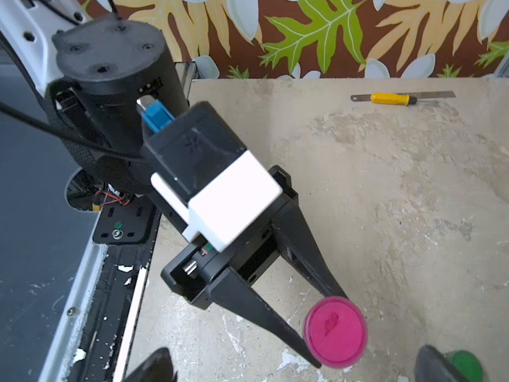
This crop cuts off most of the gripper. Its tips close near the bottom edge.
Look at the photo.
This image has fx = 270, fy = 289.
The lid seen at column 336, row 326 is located 5.3 cm from the end effector's fingertips.
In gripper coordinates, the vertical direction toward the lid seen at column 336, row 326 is down.
